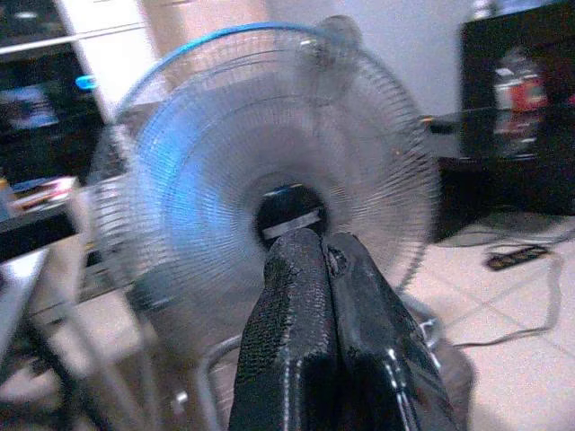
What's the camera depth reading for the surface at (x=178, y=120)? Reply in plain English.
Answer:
Roughly 13.5 inches.
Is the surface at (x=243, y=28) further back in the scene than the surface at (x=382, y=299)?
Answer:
yes
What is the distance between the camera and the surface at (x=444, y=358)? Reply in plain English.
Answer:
23.0 inches, roughly.
